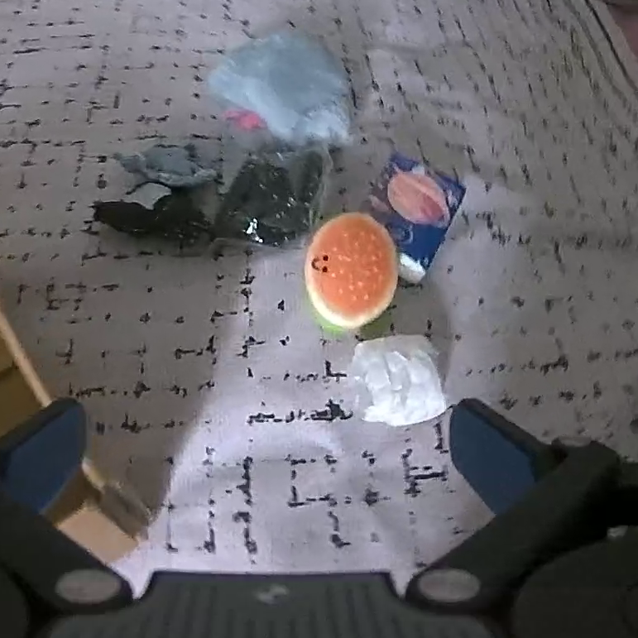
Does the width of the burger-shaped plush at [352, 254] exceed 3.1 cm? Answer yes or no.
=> yes
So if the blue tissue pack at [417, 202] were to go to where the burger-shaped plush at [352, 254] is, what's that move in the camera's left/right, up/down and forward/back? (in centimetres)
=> left 4.5, down 3.1, back 4.2
